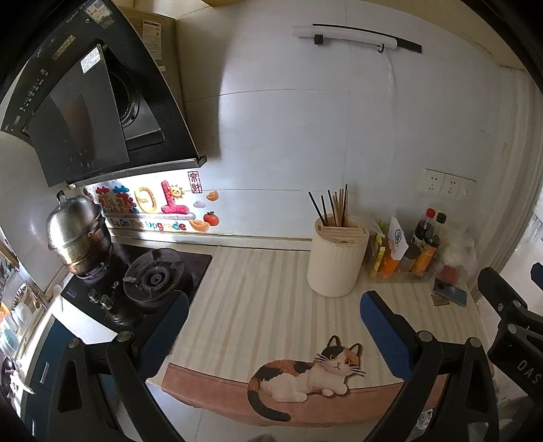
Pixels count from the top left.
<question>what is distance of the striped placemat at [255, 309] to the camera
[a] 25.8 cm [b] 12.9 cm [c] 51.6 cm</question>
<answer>c</answer>
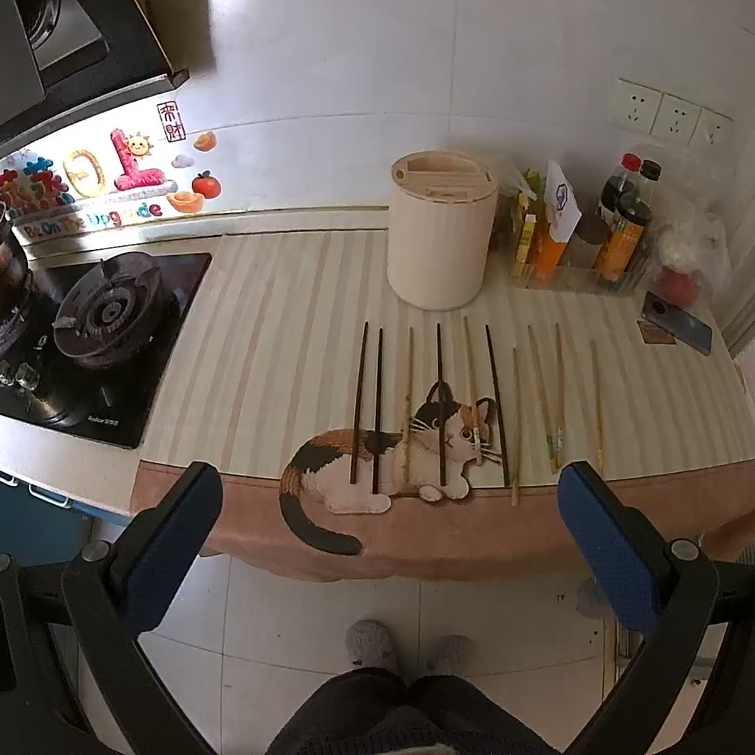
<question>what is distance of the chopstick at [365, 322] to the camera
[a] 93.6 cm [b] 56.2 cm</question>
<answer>b</answer>
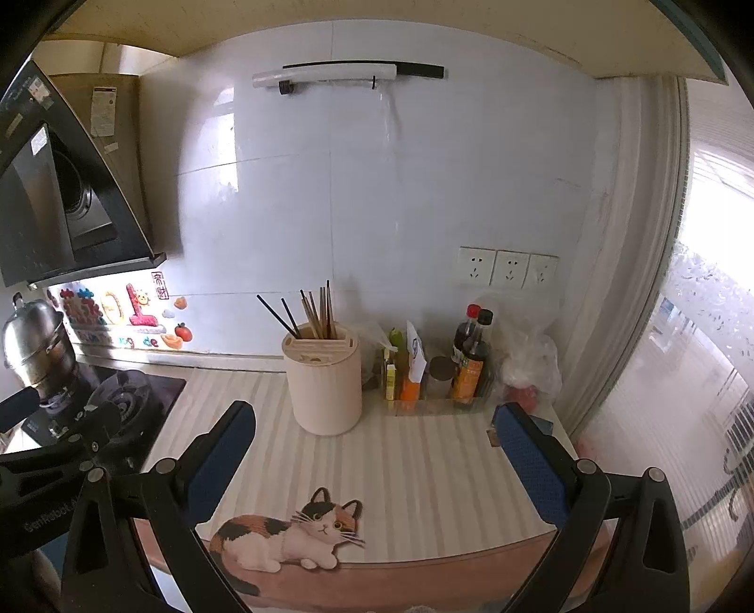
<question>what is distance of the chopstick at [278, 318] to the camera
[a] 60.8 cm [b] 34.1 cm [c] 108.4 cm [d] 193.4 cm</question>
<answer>a</answer>
